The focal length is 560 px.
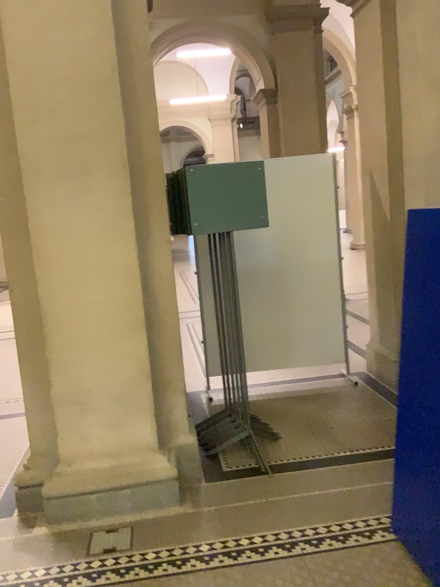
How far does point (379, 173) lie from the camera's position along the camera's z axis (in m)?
4.50

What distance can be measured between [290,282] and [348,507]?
2270 millimetres

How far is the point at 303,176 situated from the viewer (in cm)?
469

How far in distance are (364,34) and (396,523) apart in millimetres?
3702

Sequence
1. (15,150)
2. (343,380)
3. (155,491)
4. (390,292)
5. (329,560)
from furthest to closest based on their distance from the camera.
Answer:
(343,380), (390,292), (155,491), (15,150), (329,560)

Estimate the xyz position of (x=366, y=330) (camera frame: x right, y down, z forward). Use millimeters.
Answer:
(1254, 311, 4820)

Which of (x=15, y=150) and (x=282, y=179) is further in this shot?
(x=282, y=179)

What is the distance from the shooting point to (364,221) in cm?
478

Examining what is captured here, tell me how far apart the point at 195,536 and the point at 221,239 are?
1.68 meters

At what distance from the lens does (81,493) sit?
295 centimetres

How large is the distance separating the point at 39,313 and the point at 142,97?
4.17 feet

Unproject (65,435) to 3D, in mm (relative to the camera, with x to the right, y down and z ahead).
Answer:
(-817, 752, 2982)

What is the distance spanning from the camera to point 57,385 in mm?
2941

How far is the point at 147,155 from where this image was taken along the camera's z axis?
9.84 ft

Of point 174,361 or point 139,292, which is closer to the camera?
point 139,292

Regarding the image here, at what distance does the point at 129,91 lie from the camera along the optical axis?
289 centimetres

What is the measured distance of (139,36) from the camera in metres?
2.90

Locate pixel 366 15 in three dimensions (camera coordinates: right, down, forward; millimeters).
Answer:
(1153, -2181, 4381)

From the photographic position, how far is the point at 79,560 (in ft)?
8.55

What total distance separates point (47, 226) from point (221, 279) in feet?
3.79

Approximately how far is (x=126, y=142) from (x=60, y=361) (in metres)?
1.19

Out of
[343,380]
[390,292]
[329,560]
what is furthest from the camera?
[343,380]

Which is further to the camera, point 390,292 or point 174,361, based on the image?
point 390,292
